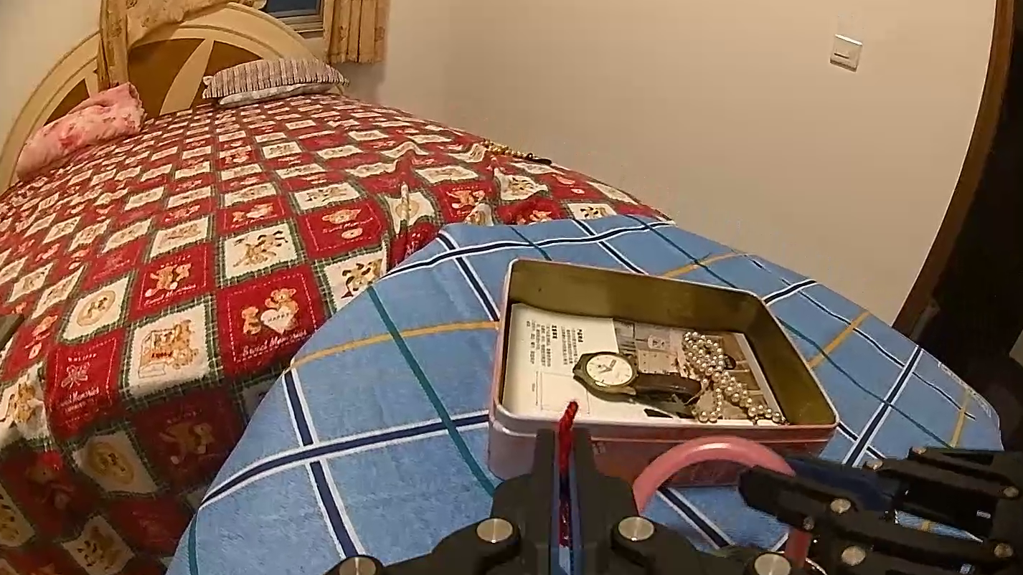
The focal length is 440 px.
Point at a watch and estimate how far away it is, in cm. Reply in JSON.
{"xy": [606, 372], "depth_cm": 27.6}
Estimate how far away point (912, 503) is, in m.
0.122
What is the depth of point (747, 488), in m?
0.154
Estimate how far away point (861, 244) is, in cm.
107.2
